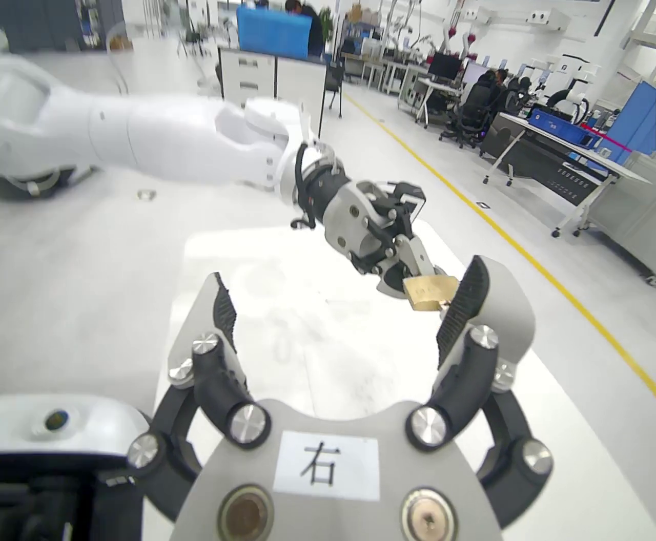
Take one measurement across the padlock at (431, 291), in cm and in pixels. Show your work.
True span ≈ 3.0 cm
Opposite edges: (431, 275), (431, 311)
Span in the image = 311 − 275 = 36 px
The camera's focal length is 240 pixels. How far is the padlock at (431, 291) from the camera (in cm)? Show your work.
Distance from the camera = focal length × true span / span in the image = 240 × 3.0 / 36 = 20.0 cm
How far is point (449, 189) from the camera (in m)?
2.548
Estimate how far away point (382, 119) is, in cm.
432.3
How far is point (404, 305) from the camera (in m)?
0.454
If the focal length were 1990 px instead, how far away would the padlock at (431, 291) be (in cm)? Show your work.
Distance from the camera = focal length × true span / span in the image = 1990 × 3.0 / 36 = 165.8 cm
